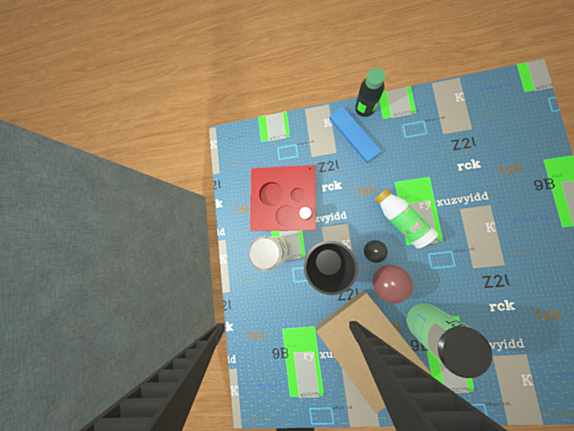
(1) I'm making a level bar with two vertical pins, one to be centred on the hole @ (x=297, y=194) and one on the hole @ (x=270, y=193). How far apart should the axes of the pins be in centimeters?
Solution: 5.7
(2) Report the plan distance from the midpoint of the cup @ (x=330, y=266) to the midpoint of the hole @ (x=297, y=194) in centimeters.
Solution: 15.0
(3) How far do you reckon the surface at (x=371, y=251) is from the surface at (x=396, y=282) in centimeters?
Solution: 6.5
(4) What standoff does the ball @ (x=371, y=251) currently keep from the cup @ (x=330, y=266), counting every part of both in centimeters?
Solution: 3.3
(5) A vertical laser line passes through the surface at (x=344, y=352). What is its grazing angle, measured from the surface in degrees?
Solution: 90
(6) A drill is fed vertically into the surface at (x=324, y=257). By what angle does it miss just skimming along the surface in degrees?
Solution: 89
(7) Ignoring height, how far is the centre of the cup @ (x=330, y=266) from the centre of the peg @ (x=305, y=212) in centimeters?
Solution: 10.4
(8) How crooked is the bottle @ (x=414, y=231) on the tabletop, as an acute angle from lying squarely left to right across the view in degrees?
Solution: 49
